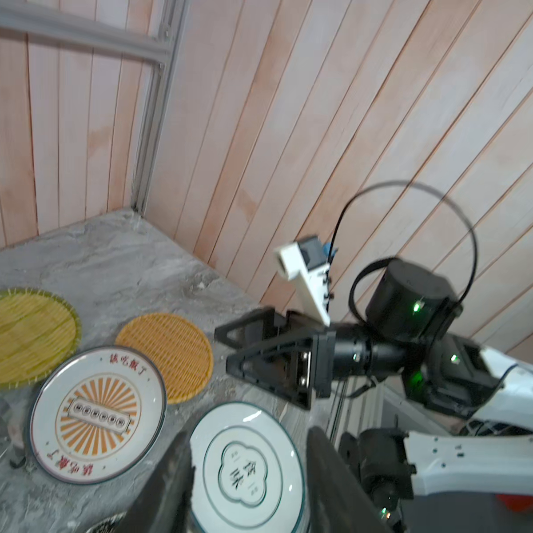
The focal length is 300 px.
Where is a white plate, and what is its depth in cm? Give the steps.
Location: (98, 409)
Opposite edges: (54, 372), (140, 458)
Size in the image = √((140 - 54)² + (458 - 372)²) = 122 px
Real size ≈ 17.4 cm
Depth = focal length × real size / size in the image = 300 × 17.4 / 122 = 42.8 cm
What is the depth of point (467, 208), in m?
0.565
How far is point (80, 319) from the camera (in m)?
0.542
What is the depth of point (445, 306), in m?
0.282
